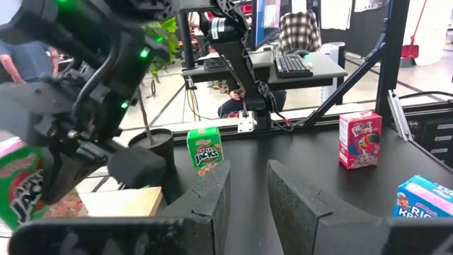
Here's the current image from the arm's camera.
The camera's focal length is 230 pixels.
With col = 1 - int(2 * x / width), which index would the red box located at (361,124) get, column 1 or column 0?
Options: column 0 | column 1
column 0
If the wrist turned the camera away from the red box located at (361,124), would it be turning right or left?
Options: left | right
left
